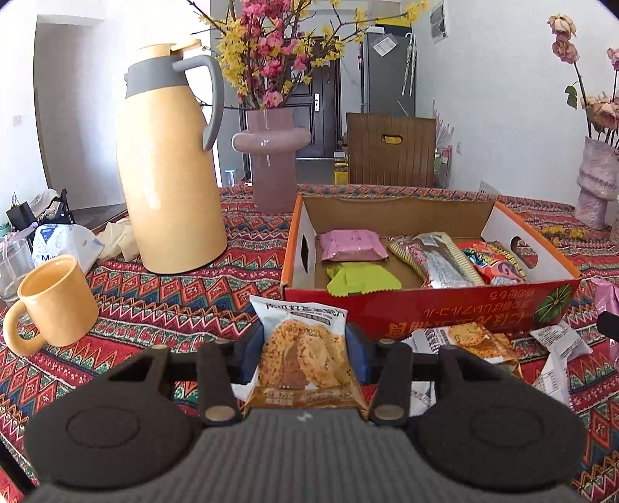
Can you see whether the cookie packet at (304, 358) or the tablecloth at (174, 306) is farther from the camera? The tablecloth
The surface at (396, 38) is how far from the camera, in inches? 88.7 in
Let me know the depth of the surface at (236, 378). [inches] 3.7 in
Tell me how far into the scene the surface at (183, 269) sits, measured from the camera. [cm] 37.1 cm
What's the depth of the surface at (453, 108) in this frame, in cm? 169.5 cm
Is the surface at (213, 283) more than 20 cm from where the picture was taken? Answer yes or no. Yes
